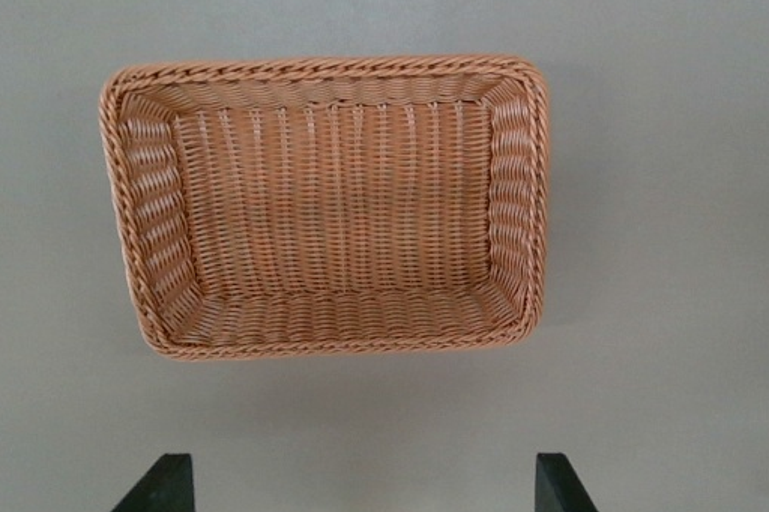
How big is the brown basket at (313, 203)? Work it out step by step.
True span ≈ 34.1 cm
Opposite edges: (118, 214), (544, 197)
Apparent span = sqrt((544 - 118)^2 + (214 - 197)^2) = 426 px
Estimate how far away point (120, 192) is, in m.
0.452
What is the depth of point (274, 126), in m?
0.501
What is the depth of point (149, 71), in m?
0.430
